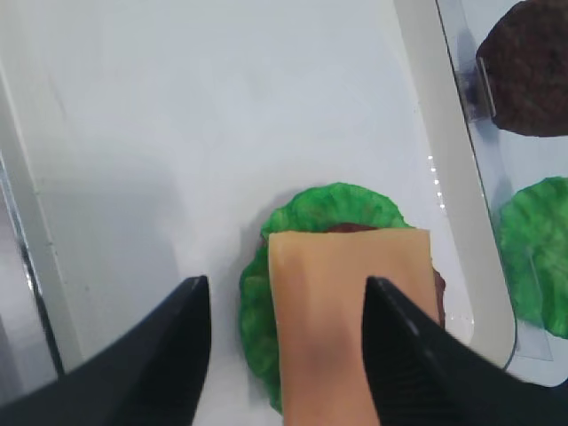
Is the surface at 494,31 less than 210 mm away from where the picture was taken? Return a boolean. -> false
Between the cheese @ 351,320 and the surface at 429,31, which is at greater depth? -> surface at 429,31
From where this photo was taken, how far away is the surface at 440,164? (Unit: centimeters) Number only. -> 28.6
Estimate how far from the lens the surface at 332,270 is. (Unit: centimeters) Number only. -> 18.3
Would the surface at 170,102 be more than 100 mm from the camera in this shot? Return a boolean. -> true
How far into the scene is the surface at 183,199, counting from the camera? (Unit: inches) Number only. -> 7.9
